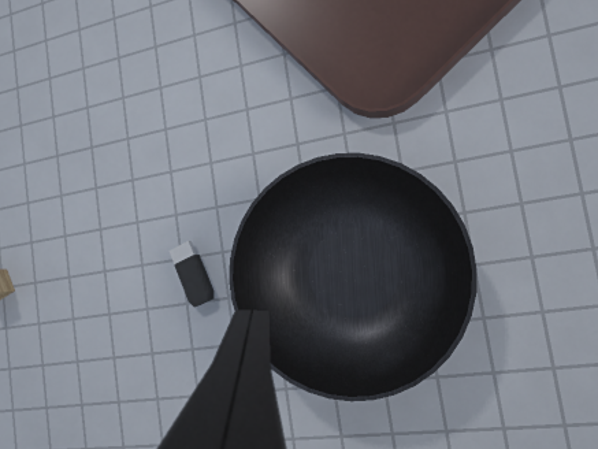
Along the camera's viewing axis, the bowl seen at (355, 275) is 14.2in out.
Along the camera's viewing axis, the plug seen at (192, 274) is 15.0in out.
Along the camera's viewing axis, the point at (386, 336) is 13.5in out.
